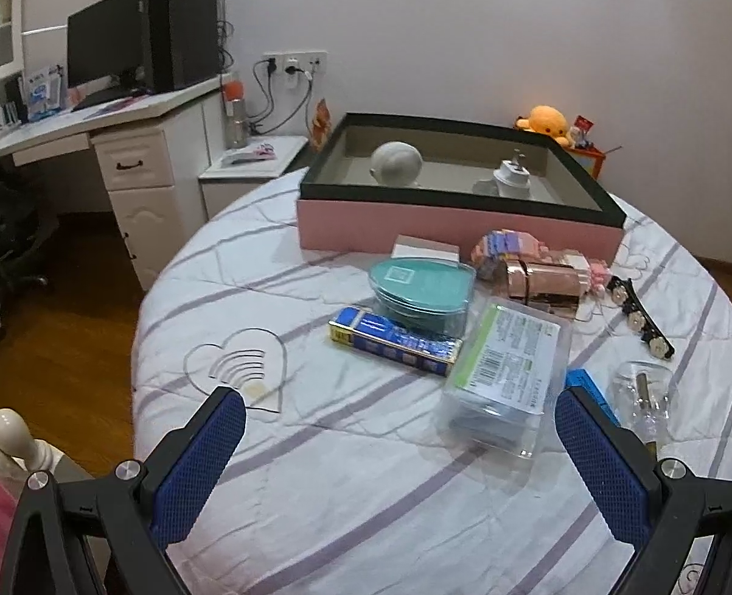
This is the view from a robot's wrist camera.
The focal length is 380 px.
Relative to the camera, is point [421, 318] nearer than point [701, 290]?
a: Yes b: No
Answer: a
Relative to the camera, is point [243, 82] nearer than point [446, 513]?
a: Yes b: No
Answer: b
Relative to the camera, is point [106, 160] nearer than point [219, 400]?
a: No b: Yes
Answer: a
